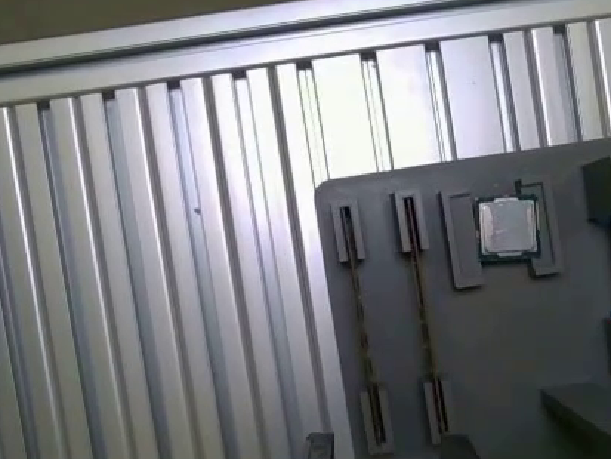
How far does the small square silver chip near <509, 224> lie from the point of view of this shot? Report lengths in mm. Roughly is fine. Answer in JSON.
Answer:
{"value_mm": 330}
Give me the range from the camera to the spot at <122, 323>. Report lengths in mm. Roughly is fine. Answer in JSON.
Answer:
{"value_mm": 357}
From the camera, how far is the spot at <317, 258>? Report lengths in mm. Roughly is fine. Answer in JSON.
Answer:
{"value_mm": 351}
